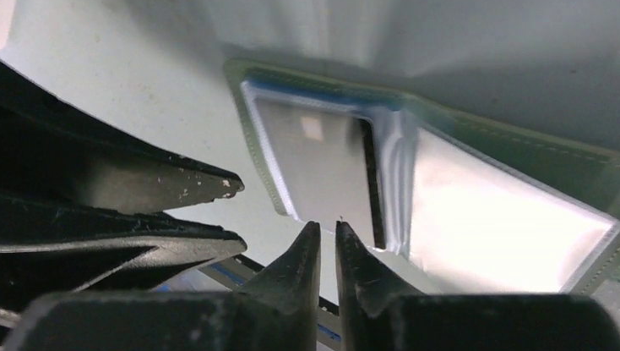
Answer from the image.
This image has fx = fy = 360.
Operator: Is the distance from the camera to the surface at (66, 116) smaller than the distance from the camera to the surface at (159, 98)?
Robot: Yes.
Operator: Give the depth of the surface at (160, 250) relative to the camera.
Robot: Approximately 14.4 cm.
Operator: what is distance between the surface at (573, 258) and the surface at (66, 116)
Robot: Approximately 19.1 cm.
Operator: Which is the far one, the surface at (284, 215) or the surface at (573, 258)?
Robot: The surface at (284, 215).
